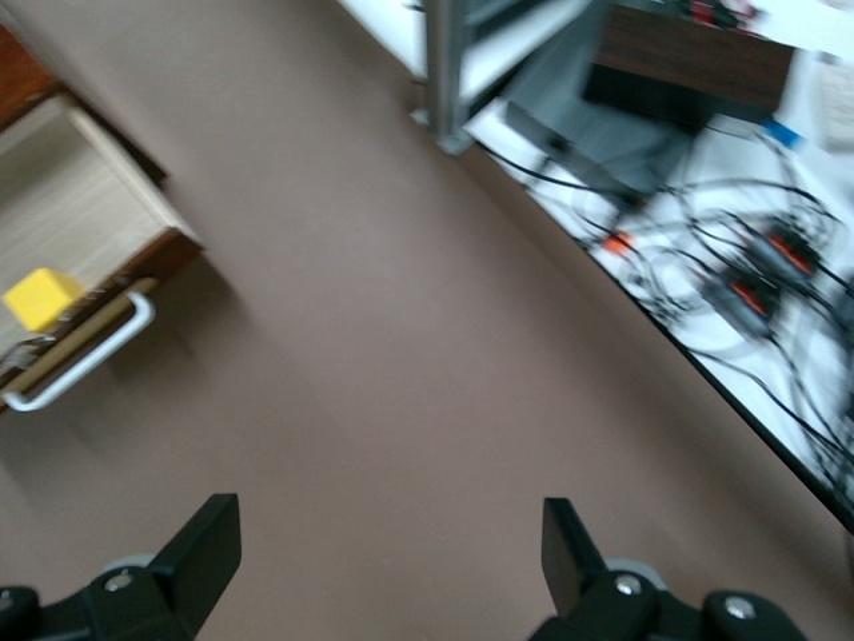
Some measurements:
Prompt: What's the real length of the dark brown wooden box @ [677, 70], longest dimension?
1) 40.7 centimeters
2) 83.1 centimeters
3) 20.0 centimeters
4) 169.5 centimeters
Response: 3

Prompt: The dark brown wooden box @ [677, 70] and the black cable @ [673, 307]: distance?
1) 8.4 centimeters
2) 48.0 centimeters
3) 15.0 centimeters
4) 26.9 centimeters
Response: 4

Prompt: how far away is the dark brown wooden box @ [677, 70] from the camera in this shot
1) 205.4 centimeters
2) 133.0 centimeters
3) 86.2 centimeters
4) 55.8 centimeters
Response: 4

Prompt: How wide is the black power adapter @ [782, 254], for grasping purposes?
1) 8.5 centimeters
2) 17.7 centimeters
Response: 1

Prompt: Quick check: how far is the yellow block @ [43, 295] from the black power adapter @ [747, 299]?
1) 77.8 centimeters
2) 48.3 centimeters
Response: 1

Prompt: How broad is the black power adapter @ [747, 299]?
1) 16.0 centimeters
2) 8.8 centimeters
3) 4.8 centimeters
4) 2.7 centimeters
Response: 2

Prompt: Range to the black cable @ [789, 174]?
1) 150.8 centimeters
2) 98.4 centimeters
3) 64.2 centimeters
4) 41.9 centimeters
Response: 3

